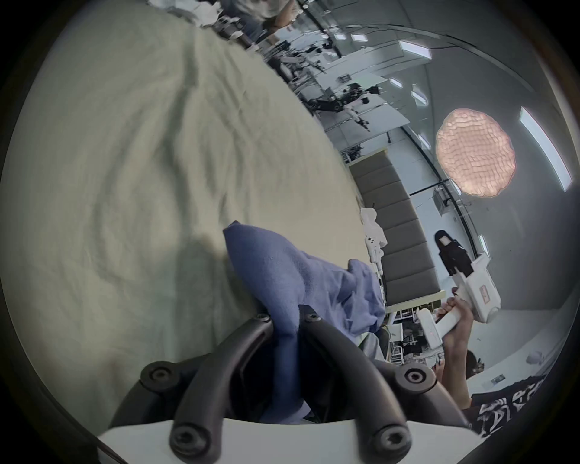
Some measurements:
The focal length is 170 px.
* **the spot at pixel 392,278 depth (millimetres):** 921
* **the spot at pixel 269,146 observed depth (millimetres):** 259
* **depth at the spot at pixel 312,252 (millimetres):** 266
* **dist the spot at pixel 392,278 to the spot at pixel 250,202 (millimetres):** 1056
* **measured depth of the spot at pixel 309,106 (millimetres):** 2200
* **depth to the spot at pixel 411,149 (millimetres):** 5715
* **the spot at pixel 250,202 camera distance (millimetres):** 177
